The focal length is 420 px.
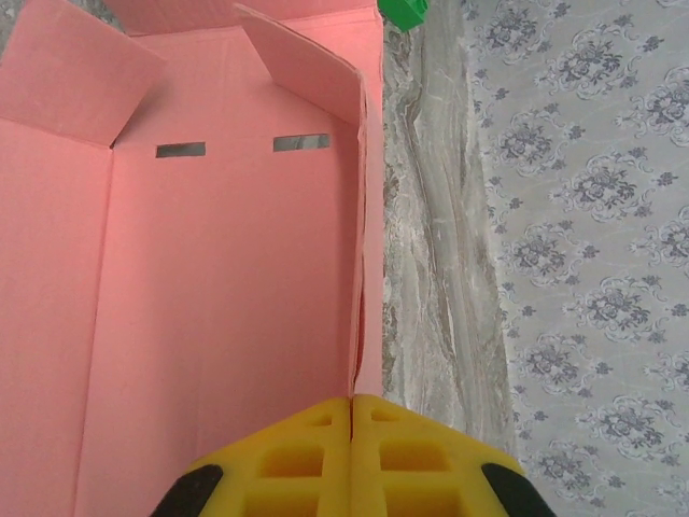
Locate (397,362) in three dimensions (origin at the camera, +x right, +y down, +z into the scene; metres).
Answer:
(0.035, 0.070, 0.284)

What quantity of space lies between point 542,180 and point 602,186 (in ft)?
0.18

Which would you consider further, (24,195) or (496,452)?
(24,195)

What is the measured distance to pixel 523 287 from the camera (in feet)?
1.48

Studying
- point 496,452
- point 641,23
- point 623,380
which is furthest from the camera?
point 623,380

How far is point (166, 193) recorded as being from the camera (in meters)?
0.14

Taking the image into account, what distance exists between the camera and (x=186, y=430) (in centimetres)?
12.7

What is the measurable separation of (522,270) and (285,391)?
1.265 feet

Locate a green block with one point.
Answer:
(405, 10)

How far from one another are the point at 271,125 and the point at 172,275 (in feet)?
0.19

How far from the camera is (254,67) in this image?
0.14 metres

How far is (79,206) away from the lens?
134mm

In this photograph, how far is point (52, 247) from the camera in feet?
0.42

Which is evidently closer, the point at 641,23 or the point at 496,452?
the point at 496,452

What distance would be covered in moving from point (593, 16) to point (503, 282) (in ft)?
0.88

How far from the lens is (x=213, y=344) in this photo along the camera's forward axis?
0.13 m

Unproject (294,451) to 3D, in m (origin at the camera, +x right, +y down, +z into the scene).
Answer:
(-0.009, 0.033, 0.072)

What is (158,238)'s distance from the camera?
138 millimetres
